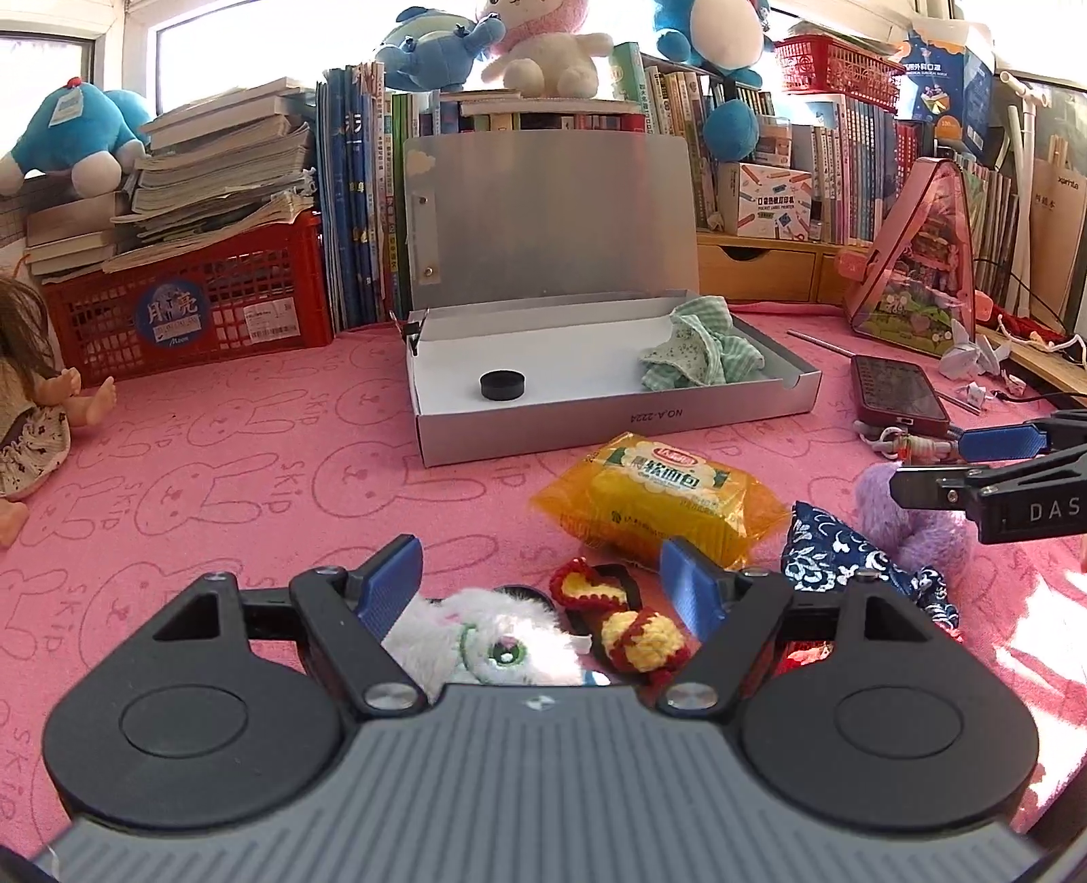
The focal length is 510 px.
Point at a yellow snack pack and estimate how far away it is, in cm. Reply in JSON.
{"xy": [636, 494], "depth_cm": 21.3}
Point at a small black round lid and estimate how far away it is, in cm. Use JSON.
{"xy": [496, 384], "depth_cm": 37.8}
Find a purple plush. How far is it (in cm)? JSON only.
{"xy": [915, 538], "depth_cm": 19.6}
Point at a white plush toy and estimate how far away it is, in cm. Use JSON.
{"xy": [545, 60], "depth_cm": 49.1}
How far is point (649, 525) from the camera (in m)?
0.212
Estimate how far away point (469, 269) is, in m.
0.498
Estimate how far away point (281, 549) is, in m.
0.238
